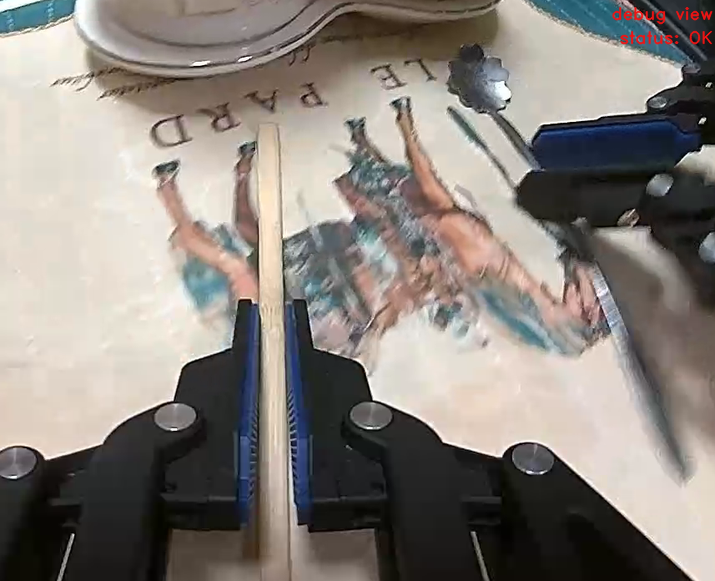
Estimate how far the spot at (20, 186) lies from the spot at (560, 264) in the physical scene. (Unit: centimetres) My estimate is 17.4 centimetres.
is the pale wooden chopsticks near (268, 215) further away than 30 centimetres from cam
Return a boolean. False
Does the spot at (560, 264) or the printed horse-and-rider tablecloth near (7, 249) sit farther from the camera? It's the spot at (560, 264).
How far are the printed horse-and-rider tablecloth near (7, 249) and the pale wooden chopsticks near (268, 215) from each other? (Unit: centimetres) Around 8.0 centimetres, point to point.
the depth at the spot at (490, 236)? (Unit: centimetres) Maybe 15.6 centimetres.
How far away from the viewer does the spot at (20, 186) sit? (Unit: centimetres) Its depth is about 13.5 centimetres.
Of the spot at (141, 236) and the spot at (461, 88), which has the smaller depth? It looks like the spot at (141, 236) is nearer.
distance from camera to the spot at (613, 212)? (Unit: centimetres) The depth is 13.7 centimetres.
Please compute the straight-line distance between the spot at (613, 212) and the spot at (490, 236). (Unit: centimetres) About 4.0 centimetres apart.
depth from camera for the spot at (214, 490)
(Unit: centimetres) Approximately 7.1 centimetres.
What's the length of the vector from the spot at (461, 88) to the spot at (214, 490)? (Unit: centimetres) Straight line: 17.1 centimetres.
